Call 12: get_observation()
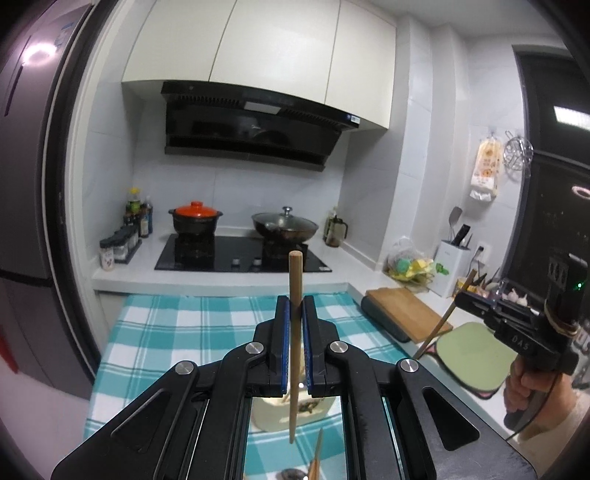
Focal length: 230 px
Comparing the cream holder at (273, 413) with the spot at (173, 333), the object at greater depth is the spot at (173, 333).
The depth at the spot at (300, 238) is 102.8 centimeters.
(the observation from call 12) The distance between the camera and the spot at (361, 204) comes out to 122.0 centimeters.
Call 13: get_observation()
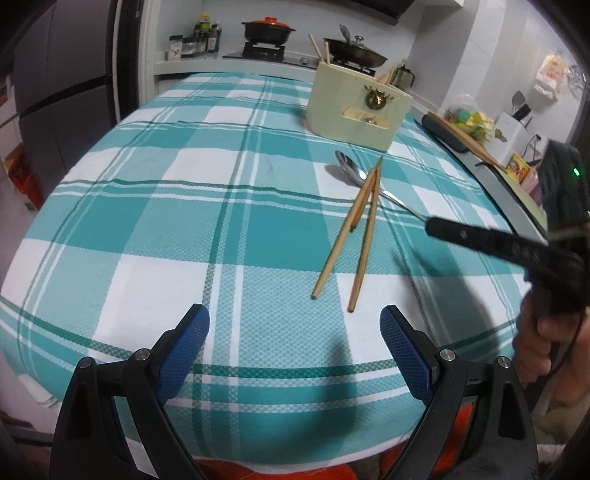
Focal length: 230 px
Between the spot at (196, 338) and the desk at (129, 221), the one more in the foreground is the spot at (196, 338).
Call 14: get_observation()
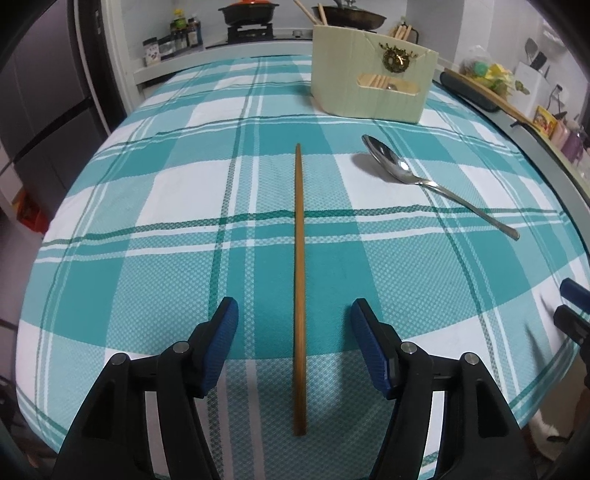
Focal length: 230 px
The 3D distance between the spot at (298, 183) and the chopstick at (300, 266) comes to 7.5 centimeters.
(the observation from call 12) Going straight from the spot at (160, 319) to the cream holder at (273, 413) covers 46.1 centimeters.
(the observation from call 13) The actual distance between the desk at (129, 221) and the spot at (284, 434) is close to 20.3 centimeters.
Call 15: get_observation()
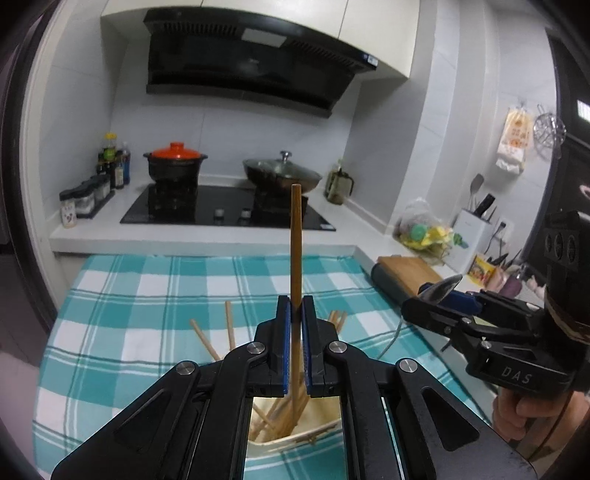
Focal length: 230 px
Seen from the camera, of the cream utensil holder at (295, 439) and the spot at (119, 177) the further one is the spot at (119, 177).
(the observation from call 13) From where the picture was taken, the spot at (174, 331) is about 8.2 centimeters away.
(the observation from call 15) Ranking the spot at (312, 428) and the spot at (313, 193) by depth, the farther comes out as the spot at (313, 193).
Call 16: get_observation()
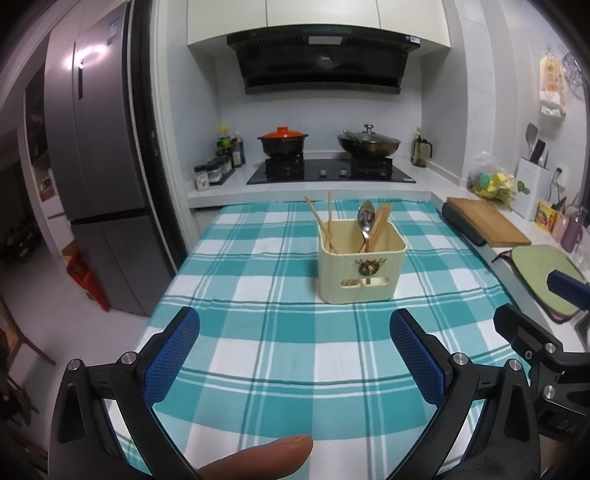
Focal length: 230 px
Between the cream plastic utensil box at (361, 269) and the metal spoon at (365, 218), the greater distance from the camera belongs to the metal spoon.
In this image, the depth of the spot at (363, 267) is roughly 38.5 centimeters.
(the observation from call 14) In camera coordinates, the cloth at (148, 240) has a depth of 14.7 centimeters.
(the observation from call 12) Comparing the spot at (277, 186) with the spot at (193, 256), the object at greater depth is the spot at (277, 186).
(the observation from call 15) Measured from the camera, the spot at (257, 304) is 50.0 centimeters away.
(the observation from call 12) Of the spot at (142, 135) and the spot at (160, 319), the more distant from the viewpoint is the spot at (142, 135).
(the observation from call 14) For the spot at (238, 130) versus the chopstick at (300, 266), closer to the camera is the chopstick at (300, 266).
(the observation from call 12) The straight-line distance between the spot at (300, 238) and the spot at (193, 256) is 47.8 centimeters.
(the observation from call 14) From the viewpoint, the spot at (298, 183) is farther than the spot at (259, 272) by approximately 4.3 centimeters.
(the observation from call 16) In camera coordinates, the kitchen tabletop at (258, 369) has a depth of 32.7 centimeters.
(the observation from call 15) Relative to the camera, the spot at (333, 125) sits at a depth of 110.2 centimeters.
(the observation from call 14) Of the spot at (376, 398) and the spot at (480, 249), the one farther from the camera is the spot at (480, 249).
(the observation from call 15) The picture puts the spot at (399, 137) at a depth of 82.4 centimeters.
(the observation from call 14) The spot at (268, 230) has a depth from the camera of 15.3 centimeters.
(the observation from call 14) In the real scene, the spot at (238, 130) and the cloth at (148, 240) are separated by 16.2 centimeters, point to point.
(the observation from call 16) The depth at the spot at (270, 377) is 31.6 centimeters.
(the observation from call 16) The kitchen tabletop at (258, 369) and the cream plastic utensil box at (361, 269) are 24.5 centimeters apart.
